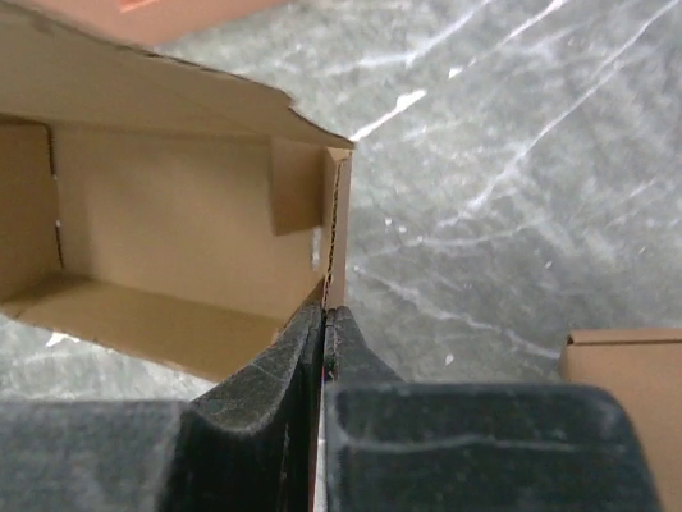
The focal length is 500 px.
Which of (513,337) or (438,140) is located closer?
(513,337)

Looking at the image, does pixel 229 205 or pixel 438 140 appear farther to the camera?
pixel 438 140

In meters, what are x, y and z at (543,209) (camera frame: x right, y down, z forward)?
(0.117, -0.027, 0.288)

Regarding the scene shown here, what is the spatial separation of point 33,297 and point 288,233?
0.561ft

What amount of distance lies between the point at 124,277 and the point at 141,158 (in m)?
0.072

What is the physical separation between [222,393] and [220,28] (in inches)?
16.91

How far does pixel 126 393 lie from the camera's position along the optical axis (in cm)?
33.5

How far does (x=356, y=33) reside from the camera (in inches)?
15.17

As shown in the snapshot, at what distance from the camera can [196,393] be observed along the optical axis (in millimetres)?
317

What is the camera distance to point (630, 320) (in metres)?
0.253

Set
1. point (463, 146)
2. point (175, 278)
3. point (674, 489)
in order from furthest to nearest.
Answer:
1. point (463, 146)
2. point (175, 278)
3. point (674, 489)

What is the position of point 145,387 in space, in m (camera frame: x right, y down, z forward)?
(-0.129, 0.086, 0.331)

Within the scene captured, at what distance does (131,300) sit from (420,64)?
24.7 cm

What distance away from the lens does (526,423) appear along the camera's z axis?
0.107ft

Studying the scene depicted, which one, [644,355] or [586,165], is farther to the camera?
[586,165]

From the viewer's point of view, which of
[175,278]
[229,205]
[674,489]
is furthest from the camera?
[175,278]

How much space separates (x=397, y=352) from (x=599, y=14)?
256 millimetres

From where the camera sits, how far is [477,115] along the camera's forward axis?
325 millimetres

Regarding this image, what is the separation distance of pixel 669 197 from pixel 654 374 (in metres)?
0.125

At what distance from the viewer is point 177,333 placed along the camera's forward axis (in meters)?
0.254

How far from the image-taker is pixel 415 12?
1.229 feet

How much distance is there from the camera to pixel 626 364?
0.193 m

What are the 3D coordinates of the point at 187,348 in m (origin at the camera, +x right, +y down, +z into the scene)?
(-0.074, 0.045, 0.243)
